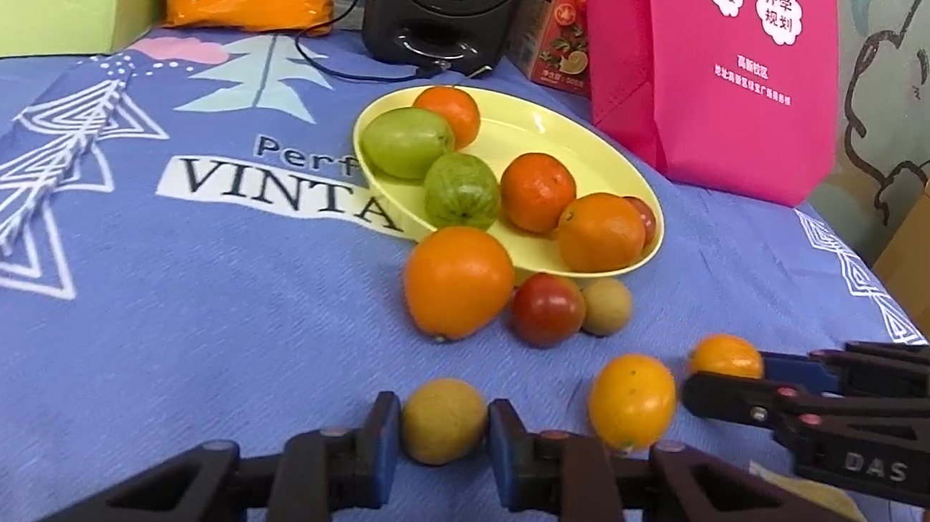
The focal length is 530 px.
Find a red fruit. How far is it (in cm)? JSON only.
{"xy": [548, 305], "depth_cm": 20.4}
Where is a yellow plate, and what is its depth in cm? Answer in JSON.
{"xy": [516, 126], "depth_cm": 36.1}
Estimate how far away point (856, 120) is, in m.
0.694
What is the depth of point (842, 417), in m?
0.132
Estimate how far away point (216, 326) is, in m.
0.173
